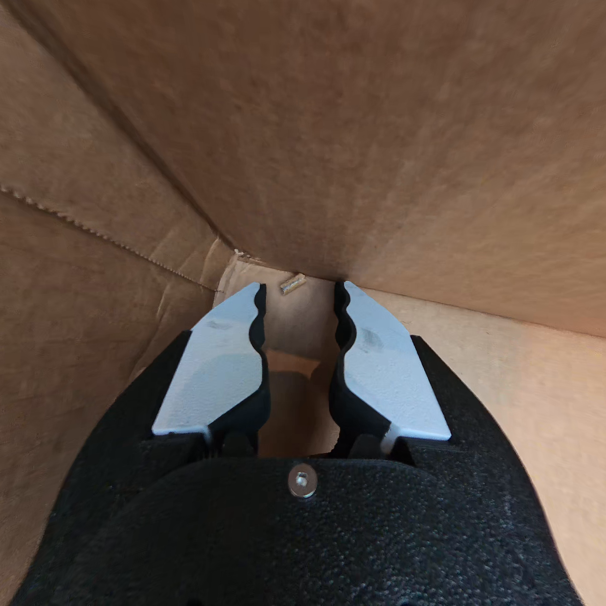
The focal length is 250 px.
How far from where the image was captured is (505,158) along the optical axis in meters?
0.042

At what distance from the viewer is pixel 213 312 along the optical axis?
0.337 ft

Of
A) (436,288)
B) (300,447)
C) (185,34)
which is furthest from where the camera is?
(300,447)

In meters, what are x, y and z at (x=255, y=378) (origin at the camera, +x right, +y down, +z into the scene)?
(-0.014, 0.022, 0.075)

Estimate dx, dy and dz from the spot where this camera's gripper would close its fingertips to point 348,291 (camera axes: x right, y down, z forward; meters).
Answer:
(0.021, 0.004, -0.028)

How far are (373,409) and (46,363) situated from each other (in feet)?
0.273

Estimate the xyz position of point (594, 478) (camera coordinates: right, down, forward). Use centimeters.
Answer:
(14.3, 8.6, 12.5)

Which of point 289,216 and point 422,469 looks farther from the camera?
point 289,216

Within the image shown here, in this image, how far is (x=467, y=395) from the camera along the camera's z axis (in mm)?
71

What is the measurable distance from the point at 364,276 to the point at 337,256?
0.076ft

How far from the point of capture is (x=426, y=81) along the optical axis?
0.033 meters

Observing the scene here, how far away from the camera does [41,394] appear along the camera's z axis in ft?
0.208

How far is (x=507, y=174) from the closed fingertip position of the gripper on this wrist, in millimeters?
106

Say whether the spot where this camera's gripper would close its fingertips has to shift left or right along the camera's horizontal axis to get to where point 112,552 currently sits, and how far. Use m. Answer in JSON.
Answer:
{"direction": "left", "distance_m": 0.030}

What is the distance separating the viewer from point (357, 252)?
0.094 meters

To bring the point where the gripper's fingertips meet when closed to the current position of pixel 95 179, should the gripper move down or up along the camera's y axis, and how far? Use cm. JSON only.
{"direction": "up", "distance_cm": 2.0}

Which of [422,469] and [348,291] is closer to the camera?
[422,469]

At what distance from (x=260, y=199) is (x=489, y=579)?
91 mm

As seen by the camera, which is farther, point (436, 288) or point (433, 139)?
point (436, 288)

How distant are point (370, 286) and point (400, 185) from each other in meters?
0.081

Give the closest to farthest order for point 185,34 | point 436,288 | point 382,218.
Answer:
point 185,34
point 382,218
point 436,288

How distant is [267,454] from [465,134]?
0.147m

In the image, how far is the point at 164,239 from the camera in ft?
0.285

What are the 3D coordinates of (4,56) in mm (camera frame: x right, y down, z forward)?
(-45, -37, 38)

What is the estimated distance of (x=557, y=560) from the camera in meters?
0.044

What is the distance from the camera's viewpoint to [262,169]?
0.062 metres

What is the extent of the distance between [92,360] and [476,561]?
0.099m
